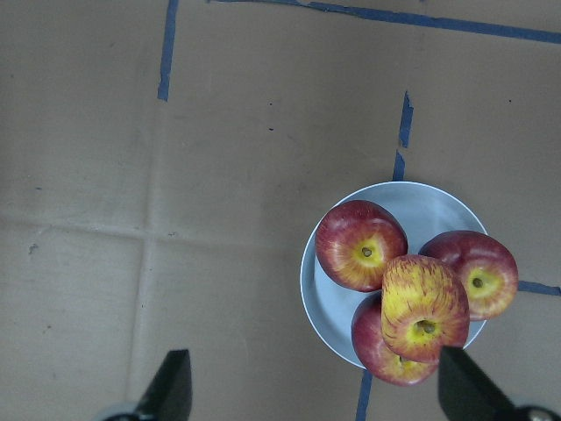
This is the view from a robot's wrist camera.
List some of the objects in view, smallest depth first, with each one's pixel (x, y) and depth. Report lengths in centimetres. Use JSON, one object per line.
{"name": "red apple", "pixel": [425, 309], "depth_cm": 27.1}
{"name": "red apple", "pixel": [355, 242], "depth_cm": 32.7}
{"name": "red apple", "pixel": [487, 271], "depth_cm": 32.7}
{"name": "red apple", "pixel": [369, 346], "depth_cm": 34.6}
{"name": "blue tape strip", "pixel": [365, 13], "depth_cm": 38.1}
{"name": "light blue bowl", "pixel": [423, 211], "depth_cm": 38.6}
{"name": "blue tape strip", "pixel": [405, 127], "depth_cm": 38.8}
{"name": "blue tape strip", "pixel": [167, 46], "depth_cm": 38.9}
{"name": "blue tape strip", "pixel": [399, 170], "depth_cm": 39.1}
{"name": "blue tape strip", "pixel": [538, 288], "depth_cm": 39.5}
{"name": "blue tape strip", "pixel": [365, 391], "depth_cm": 40.9}

